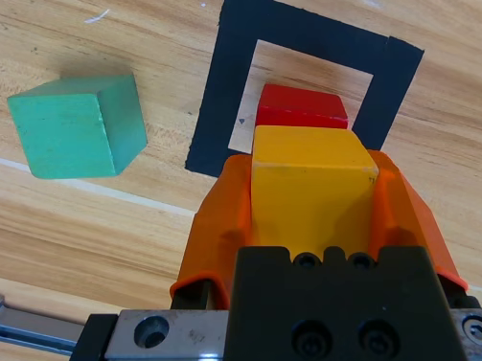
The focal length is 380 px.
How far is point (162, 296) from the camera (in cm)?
25.3
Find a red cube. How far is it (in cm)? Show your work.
Location: (300, 106)
Edges: (257, 104), (344, 107)
Span in the image = sqrt((344 - 257)**2 + (107 - 104)**2) = 87 px
Actual span ~ 4.1 cm
Depth = focal length * actual span / span in the image = 380 * 4.1 / 87 = 17.9 cm
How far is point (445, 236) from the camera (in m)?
0.233
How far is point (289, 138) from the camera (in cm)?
13.8
